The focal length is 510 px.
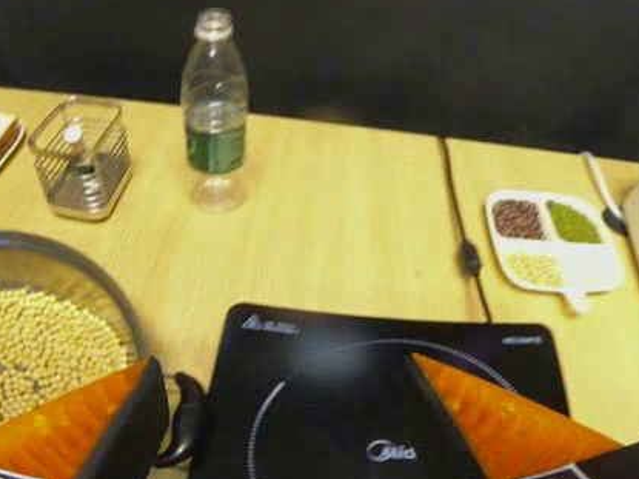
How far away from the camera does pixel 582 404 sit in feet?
1.201

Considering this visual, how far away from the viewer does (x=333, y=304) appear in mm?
418

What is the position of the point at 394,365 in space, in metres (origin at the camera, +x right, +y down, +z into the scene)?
(0.057, 0.110, 0.361)

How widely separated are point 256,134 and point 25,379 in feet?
1.339

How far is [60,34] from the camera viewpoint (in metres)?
0.598

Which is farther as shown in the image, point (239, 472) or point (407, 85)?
point (407, 85)

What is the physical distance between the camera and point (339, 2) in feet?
1.931

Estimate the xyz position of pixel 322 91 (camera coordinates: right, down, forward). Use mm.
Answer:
(7, -251, 712)

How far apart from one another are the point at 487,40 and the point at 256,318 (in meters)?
0.559

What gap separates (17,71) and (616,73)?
1.007 metres

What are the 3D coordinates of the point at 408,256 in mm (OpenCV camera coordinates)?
(85, 20, 469)

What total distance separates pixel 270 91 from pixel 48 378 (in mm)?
560

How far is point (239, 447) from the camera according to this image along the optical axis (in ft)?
0.985

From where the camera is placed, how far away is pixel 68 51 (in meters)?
0.625

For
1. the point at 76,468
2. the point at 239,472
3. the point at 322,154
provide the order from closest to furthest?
the point at 76,468
the point at 239,472
the point at 322,154

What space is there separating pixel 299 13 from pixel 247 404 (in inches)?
21.64

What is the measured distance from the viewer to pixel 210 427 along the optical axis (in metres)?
0.307

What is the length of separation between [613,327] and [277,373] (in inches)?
13.19

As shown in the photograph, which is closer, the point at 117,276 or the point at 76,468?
the point at 76,468

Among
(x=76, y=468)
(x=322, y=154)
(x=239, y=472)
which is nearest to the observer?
(x=76, y=468)

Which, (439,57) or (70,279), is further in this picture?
(439,57)

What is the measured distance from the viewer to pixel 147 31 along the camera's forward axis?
607 mm

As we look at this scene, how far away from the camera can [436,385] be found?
14.7cm
